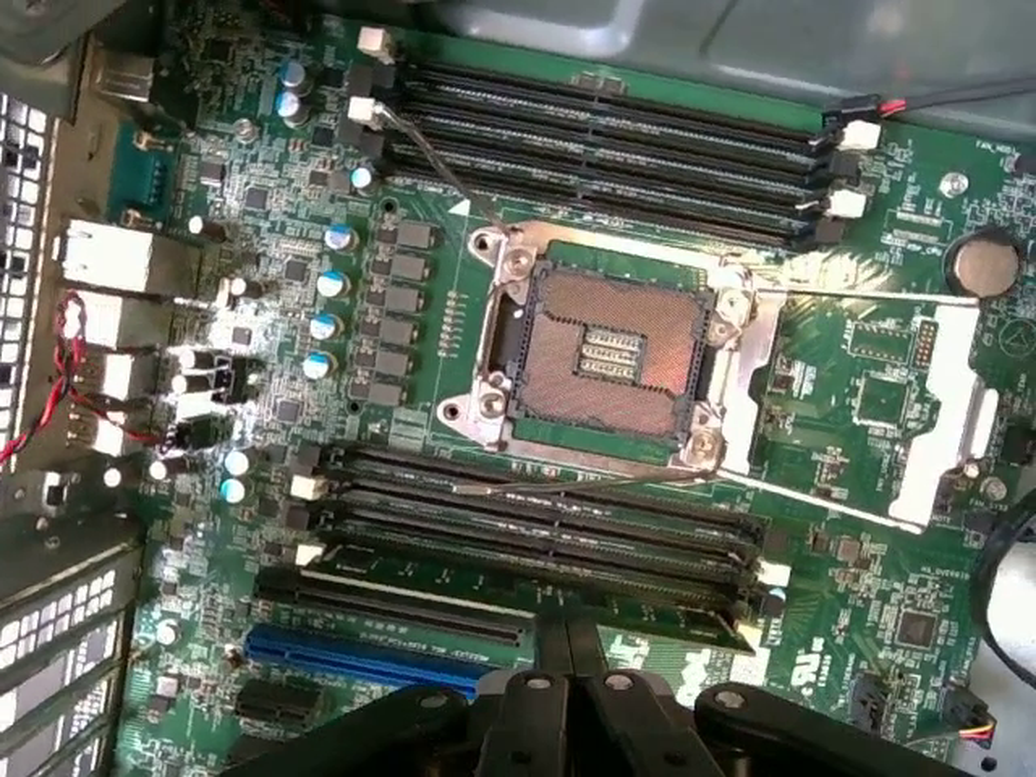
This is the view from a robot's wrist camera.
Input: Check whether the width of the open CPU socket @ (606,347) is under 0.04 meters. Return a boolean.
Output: False
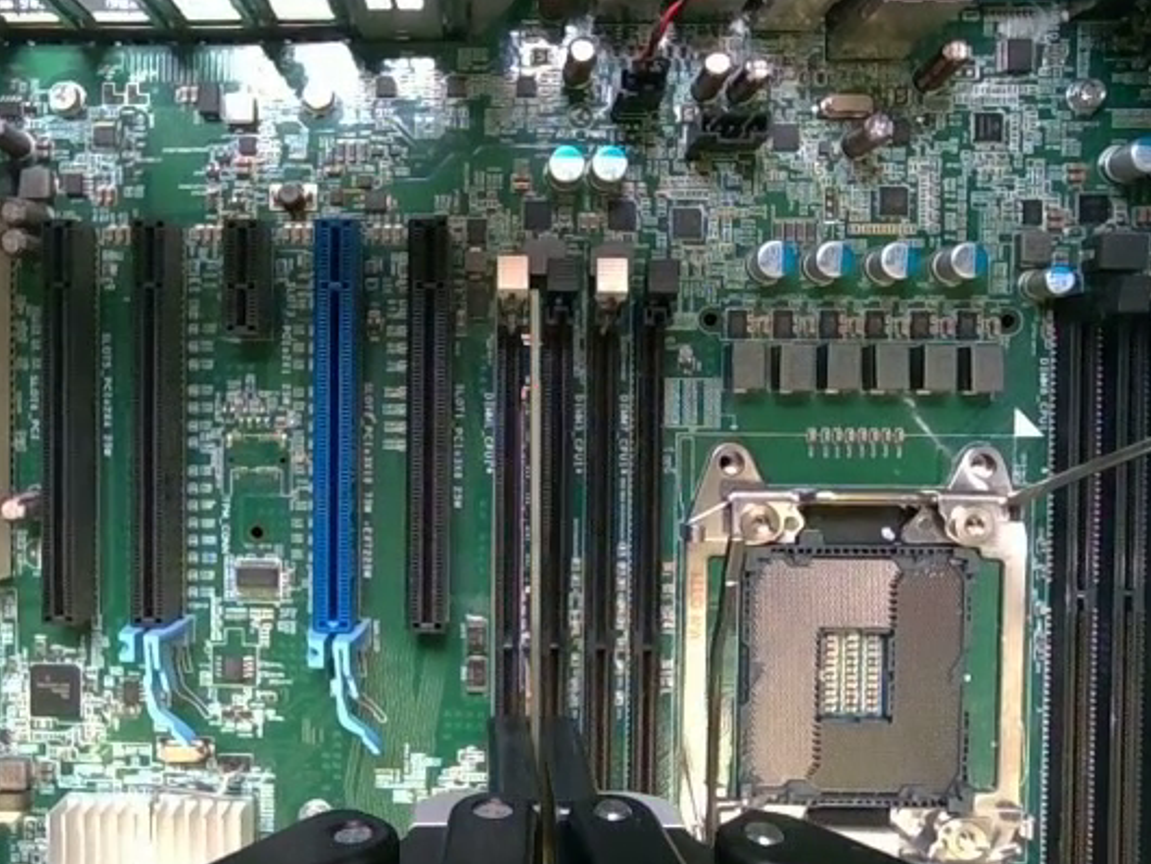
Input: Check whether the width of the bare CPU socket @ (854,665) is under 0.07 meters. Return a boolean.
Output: True
